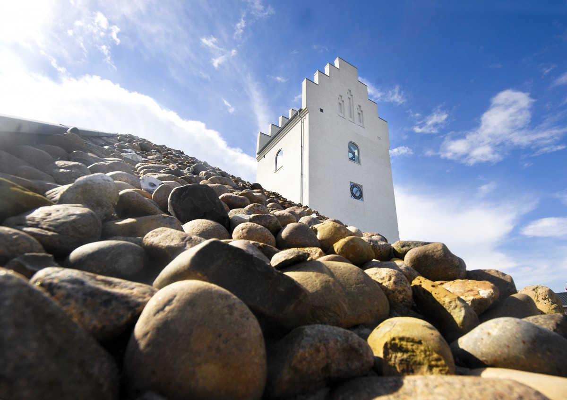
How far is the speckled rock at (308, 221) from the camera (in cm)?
394.5
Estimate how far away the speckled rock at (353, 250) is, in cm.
271.3
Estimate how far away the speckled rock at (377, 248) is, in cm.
325.0
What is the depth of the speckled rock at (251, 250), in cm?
195.8
